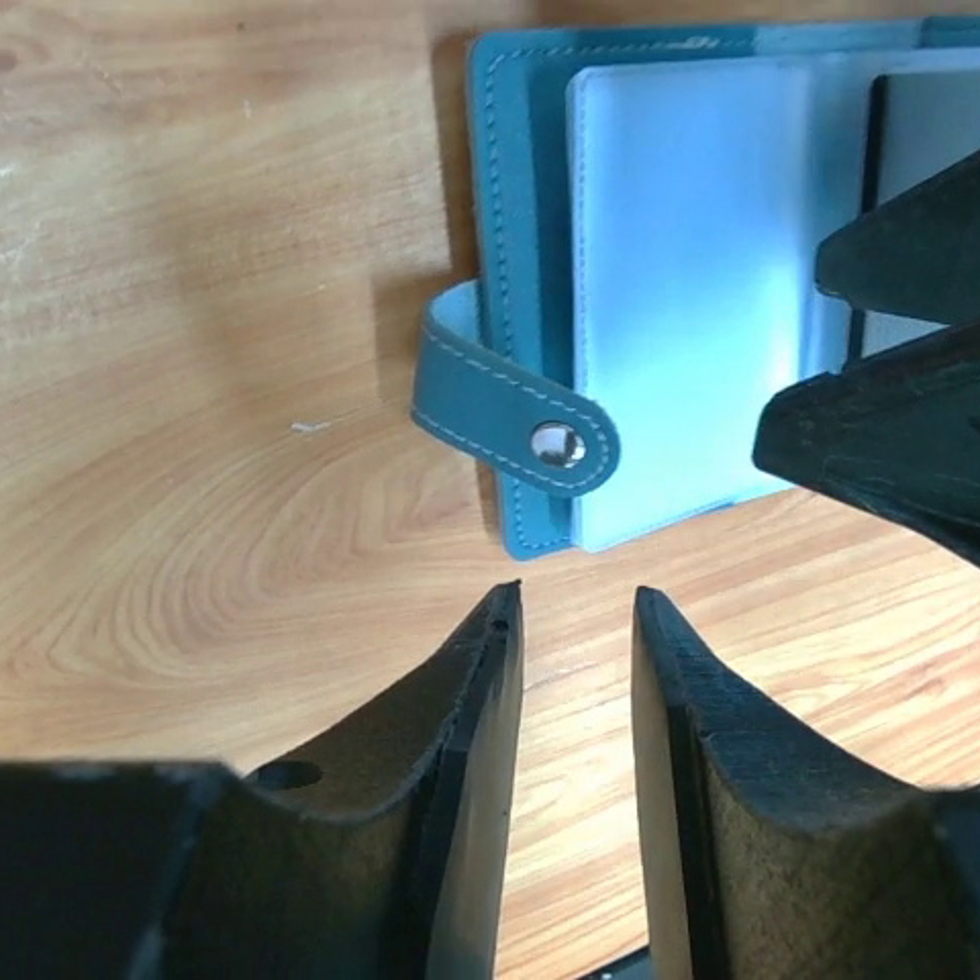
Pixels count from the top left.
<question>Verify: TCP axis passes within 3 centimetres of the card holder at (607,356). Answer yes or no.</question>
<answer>Yes</answer>
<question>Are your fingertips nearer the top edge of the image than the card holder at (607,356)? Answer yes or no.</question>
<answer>No</answer>
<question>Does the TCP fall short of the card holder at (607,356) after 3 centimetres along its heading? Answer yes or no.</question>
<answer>Yes</answer>
